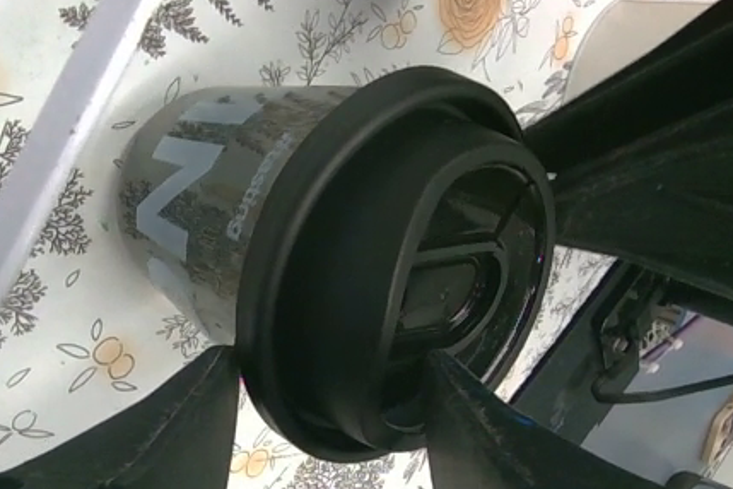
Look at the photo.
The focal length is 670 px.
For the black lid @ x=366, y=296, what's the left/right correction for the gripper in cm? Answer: It comes to 0.8 centimetres to the right.
